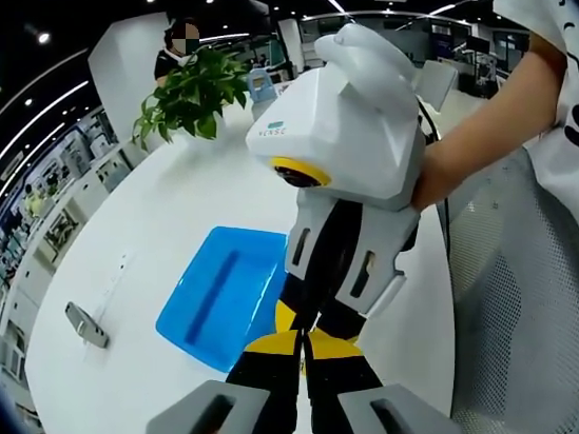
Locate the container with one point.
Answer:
[219,292]

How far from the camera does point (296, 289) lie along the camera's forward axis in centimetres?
14.1

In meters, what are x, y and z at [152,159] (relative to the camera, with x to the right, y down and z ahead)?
(-0.648, -0.270, 0.874)

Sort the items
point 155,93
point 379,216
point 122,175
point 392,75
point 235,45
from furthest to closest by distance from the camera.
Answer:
1. point 235,45
2. point 122,175
3. point 155,93
4. point 379,216
5. point 392,75

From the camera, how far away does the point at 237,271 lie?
0.997 ft

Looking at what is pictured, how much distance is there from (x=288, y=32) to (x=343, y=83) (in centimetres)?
601.7

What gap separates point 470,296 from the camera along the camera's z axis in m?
0.186

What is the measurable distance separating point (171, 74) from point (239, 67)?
0.221 metres

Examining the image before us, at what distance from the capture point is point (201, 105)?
520mm

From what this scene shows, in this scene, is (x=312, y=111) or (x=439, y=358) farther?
(x=439, y=358)

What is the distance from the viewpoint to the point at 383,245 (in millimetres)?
108

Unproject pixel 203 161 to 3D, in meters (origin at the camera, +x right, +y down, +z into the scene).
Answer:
(-0.269, -0.171, 0.636)

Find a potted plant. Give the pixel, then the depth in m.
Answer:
(193, 97), 0.456 m

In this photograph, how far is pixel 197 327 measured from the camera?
0.817ft

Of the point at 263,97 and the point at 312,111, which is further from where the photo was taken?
the point at 263,97

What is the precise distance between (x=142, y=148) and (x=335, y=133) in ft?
2.170

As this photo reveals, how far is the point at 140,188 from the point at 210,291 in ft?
2.009

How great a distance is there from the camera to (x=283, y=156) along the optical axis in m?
0.085

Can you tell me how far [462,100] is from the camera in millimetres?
2167
